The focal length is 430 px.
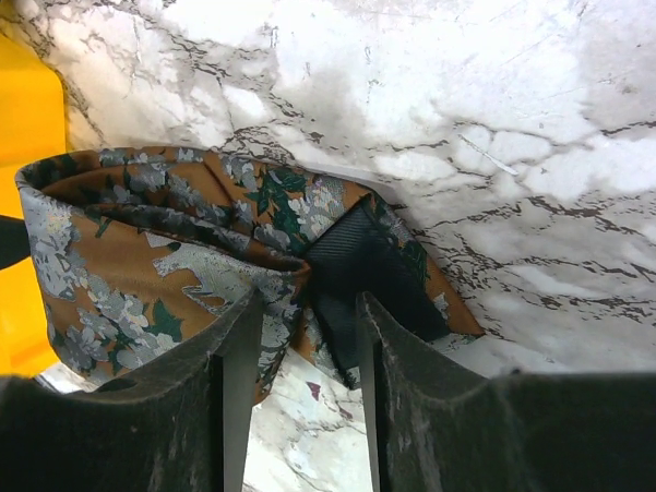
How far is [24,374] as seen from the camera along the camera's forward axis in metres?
0.291

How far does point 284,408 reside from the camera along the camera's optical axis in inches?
8.01

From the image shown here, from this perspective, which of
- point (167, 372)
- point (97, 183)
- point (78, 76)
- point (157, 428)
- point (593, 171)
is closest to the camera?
point (157, 428)

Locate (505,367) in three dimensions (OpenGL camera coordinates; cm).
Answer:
(5.4, -3.7, -13.0)

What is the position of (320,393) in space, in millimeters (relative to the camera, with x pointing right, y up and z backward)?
(-3, -64, -184)

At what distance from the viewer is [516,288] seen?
12.0 cm

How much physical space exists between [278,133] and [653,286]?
117mm

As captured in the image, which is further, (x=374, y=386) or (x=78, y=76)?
(x=78, y=76)

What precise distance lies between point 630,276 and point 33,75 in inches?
10.03

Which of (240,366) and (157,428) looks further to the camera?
(240,366)

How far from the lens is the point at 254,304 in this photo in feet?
0.431

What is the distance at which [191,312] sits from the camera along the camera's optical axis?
0.144m

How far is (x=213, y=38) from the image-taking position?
0.498ft

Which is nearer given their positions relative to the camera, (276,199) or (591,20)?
(591,20)

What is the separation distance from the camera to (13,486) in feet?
0.117

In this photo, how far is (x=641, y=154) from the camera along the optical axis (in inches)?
3.68

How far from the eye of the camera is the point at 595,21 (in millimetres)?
90

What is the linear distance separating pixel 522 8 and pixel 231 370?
10.5 cm

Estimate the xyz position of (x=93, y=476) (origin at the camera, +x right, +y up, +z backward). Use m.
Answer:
(-0.026, -0.025, -0.047)

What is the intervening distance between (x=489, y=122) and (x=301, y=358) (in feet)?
0.397

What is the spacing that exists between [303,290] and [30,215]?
10.0 cm

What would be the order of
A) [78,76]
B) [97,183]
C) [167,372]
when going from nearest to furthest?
[167,372]
[97,183]
[78,76]

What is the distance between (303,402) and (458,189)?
0.404 ft
